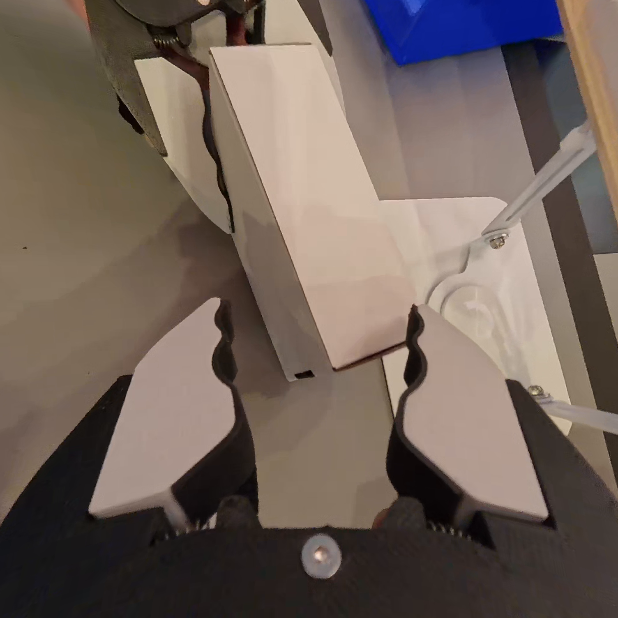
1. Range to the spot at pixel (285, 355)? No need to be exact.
20 centimetres.
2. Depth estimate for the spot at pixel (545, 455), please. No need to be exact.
7 centimetres.
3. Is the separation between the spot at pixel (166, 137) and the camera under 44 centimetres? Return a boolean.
True
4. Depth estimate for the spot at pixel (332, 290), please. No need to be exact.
14 centimetres.
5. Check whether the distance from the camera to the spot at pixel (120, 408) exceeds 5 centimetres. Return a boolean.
True
